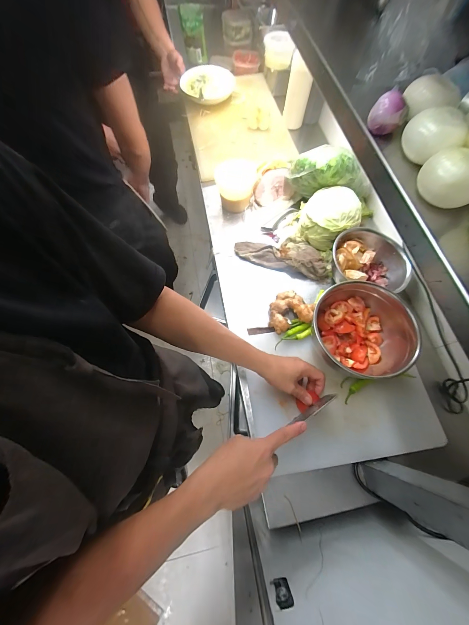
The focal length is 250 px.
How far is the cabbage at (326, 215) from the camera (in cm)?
68.3
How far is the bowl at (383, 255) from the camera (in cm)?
65.9
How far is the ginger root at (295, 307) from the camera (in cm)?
64.7
